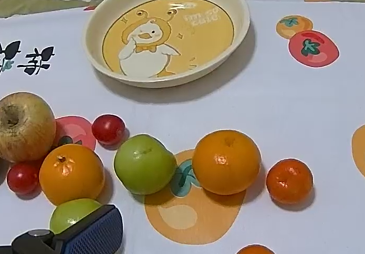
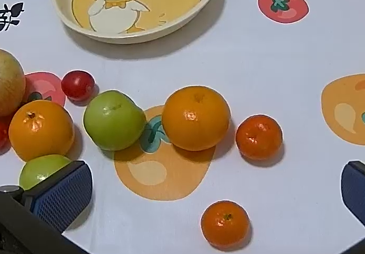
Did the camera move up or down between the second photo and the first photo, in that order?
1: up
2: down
1
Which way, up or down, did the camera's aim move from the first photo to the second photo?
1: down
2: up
1
